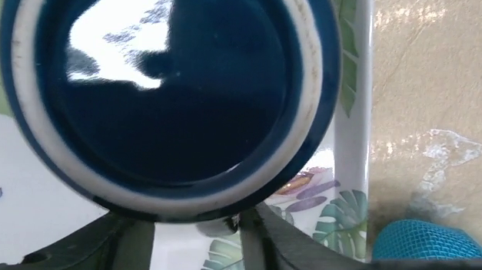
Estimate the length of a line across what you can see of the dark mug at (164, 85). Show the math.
Real size ≈ 7.8 cm
Edge pixels: (4, 85), (337, 85)
Size in the image = 337 − 4 = 333 px
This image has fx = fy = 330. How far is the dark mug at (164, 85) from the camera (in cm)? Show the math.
Distance from the camera = focal length × real size / size in the image = 330 × 7.8 / 333 = 7.7 cm
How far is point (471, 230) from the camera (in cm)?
19.4
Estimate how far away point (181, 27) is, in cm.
7.4
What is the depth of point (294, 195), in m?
0.181
